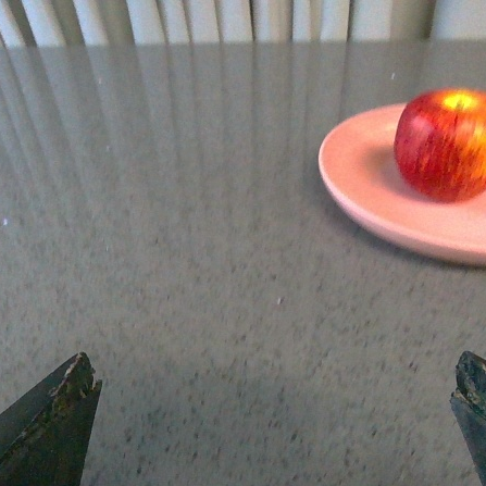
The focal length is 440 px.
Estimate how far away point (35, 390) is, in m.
0.08
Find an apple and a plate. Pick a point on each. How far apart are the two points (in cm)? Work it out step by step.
Apple: pixel (453, 142), depth: about 26.2 cm
Plate: pixel (370, 196), depth: about 31.2 cm
Gap in the image plane: about 4.3 cm
Depth gap = 31.2 - 26.2 = 5.0 cm
Total distance = sqrt(gap in the image plane^2 + depth gap^2) = sqrt(4.3^2 + 5.0^2) = 6.6 cm
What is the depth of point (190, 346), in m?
0.23
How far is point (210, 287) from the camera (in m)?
0.26
